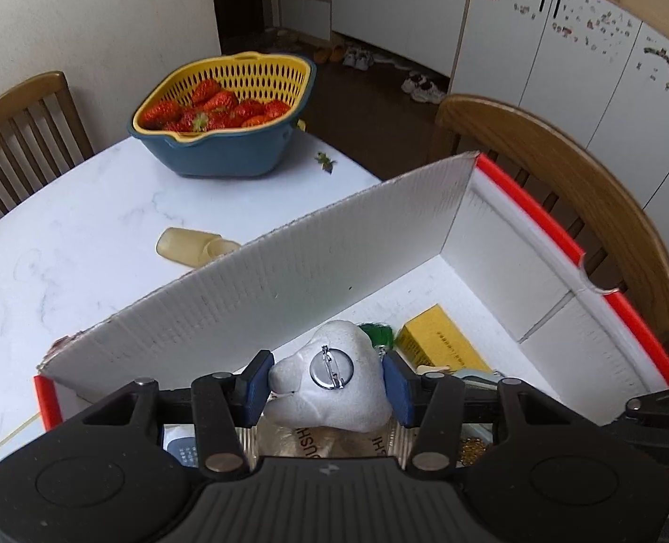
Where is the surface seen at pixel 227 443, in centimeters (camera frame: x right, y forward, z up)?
(-2.2, 6.6, -3.6)

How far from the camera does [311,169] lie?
34.9 centimetres

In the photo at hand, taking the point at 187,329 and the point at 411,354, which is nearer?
the point at 187,329

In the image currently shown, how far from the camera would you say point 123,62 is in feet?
2.58

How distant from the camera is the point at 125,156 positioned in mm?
366

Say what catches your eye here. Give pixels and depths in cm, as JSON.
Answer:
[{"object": "white marble table", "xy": [72, 252], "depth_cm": 28.5}, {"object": "white plush brooch", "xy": [332, 413], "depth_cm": 12.9}, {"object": "yellowish translucent cap", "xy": [190, 248], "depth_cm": 27.7}]

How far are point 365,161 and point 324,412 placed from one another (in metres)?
1.50

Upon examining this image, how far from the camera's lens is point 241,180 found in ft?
1.11

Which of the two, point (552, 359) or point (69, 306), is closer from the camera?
point (552, 359)

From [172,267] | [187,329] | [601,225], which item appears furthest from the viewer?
[601,225]

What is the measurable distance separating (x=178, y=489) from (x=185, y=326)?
12.9cm

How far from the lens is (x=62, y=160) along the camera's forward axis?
0.79 metres

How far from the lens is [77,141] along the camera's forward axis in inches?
30.21

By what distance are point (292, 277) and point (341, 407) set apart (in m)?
0.09

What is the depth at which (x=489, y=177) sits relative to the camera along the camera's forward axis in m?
0.20

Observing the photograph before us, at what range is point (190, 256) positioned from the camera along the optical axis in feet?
0.91

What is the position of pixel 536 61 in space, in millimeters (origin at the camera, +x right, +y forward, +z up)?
(942, 1225, 975)

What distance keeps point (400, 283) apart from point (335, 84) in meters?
2.02
